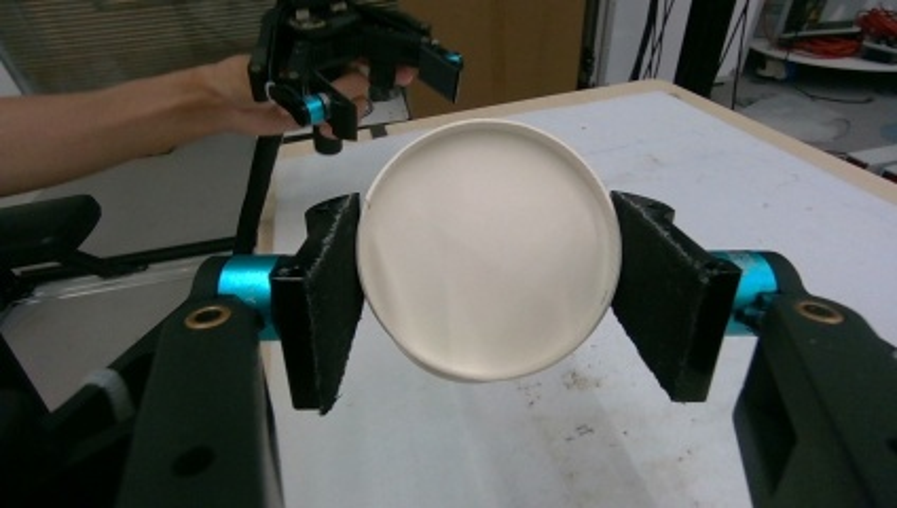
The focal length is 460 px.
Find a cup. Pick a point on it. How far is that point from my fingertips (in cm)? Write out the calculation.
Where the fingertips would meet: pixel (484, 280), depth: about 11.2 cm
Cup: pixel (487, 248), depth: about 9.6 cm
Ahead = object depth - fingertip depth = 9.6 - 11.2 = -1.6 cm
Right of the fingertips: about -0.1 cm
Down from the fingertips: about -0.8 cm
Straight-line distance = sqrt(ahead^2 + right^2 + down^2) = sqrt((-1.6)^2 + (-0.1)^2 + (-0.8)^2) = 1.8 cm
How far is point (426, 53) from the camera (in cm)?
30.9
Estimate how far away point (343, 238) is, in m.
0.091
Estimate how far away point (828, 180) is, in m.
0.413
